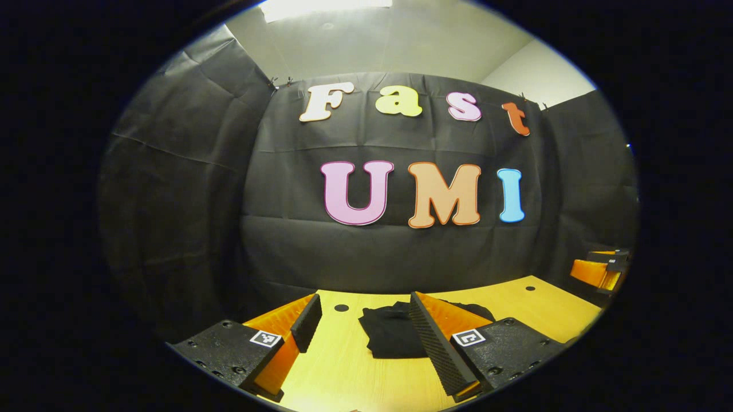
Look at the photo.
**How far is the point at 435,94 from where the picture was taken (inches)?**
30.1

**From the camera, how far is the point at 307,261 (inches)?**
30.0

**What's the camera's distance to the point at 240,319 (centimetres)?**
52.5

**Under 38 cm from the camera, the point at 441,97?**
no

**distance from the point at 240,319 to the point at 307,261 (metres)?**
0.503

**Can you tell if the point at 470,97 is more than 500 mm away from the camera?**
yes

